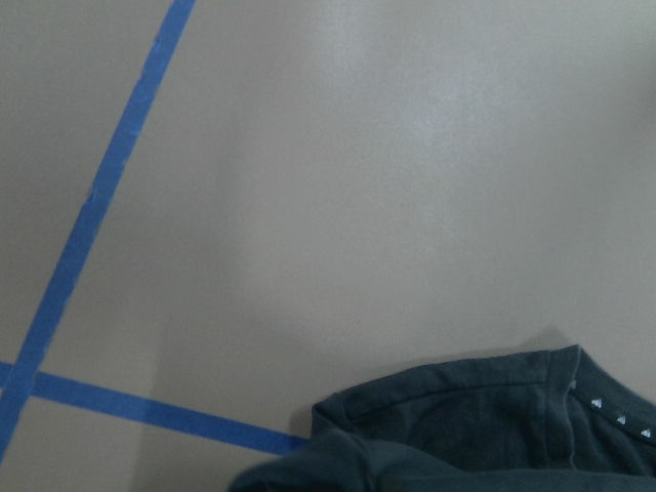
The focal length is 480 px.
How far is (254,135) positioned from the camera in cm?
23.9

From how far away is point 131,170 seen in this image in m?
0.219

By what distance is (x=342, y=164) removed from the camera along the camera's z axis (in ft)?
0.826

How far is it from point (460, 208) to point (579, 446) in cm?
14.7

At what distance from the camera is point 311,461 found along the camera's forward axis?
0.691 ft

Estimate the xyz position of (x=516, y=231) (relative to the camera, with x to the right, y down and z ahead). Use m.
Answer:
(0.109, -0.010, 0.278)

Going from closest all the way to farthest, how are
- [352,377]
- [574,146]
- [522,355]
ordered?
[352,377] → [522,355] → [574,146]

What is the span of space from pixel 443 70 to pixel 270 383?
0.202 m

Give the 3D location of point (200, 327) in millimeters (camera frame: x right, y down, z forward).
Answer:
(-58, 36, 217)

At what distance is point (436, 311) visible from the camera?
0.254 metres

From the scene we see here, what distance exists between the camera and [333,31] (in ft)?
0.863

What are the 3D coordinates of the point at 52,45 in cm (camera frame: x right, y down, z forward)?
(-12.6, -9.3, 21.7)

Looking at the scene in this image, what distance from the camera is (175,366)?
8.31 inches

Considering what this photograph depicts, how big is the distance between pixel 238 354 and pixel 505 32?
10.01 inches

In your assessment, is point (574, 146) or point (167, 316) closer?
point (167, 316)

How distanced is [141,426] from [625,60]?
14.77 inches

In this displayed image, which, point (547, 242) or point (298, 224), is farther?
point (547, 242)

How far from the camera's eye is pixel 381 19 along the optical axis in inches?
10.79

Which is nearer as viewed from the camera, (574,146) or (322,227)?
(322,227)

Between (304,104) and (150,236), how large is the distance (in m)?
0.104

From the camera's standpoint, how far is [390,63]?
0.271 m

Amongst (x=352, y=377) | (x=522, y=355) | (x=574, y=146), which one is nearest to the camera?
(x=352, y=377)

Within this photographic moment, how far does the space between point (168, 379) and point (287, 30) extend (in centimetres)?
18.6
